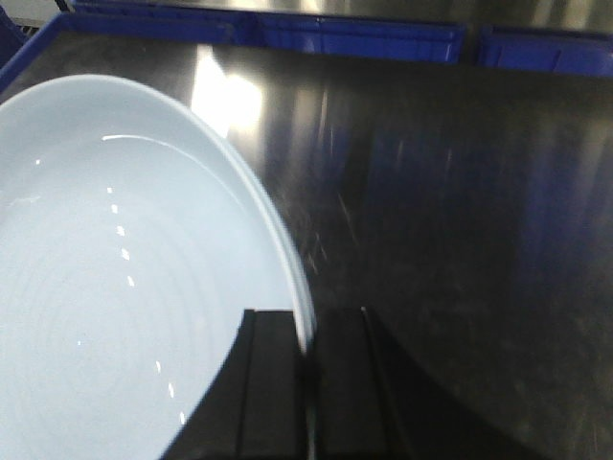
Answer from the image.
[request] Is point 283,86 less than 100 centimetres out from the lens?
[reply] yes
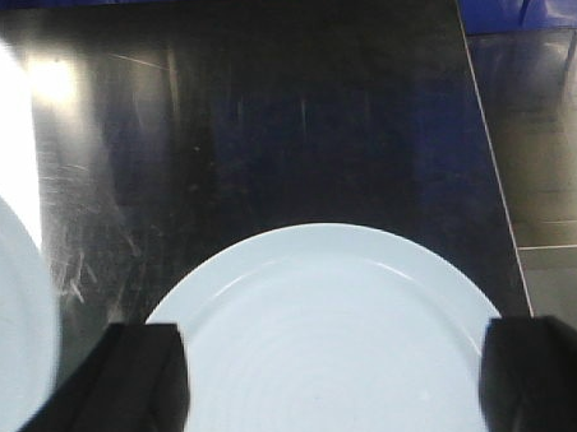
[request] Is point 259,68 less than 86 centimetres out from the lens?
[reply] yes
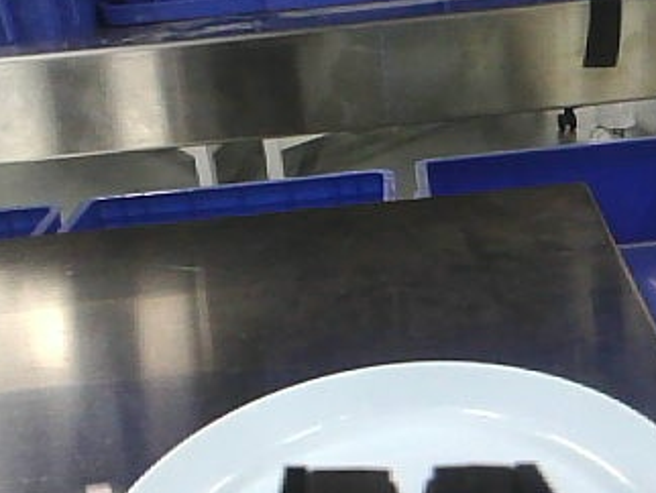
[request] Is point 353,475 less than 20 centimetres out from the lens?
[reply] yes
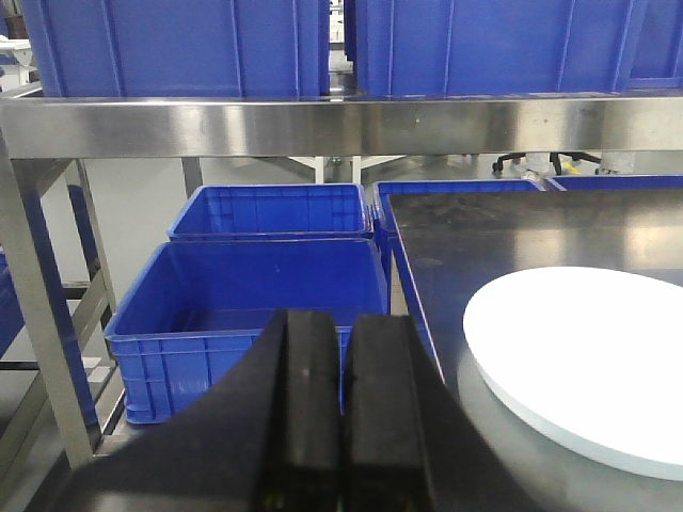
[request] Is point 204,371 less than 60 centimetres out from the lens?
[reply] no
